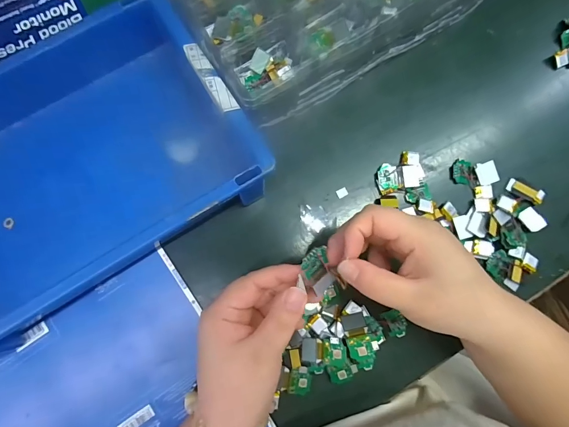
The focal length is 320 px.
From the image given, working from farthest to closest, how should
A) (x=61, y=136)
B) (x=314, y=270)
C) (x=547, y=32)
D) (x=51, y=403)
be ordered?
(x=547, y=32) → (x=61, y=136) → (x=51, y=403) → (x=314, y=270)

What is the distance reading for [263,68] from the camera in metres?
0.295

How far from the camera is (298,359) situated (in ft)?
0.967

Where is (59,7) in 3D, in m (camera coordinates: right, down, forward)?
(-0.255, -0.233, 0.356)

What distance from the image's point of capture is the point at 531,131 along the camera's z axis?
13.92 inches

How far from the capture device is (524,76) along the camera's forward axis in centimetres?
36.3

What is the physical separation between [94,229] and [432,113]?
36.1cm

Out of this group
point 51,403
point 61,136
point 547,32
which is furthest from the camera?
point 547,32

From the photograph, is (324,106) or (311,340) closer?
(311,340)

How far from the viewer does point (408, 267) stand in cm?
22.9

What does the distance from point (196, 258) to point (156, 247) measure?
38mm

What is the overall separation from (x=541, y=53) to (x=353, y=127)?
0.232 metres

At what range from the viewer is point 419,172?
33.1cm

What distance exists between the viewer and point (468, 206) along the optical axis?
33.3 centimetres

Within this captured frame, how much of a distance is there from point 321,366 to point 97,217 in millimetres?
253

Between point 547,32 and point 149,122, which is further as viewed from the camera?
point 547,32

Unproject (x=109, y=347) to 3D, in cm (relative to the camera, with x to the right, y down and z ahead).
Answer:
(-15.9, 12.1, 28.8)

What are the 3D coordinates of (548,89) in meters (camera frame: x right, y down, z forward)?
(0.281, -0.132, 0.359)

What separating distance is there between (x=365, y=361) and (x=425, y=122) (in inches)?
9.78

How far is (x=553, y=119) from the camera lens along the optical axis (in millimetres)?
358

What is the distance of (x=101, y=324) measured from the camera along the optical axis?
289 millimetres

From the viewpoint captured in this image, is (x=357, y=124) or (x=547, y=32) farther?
(x=547, y=32)

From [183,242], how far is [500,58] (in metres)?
0.394
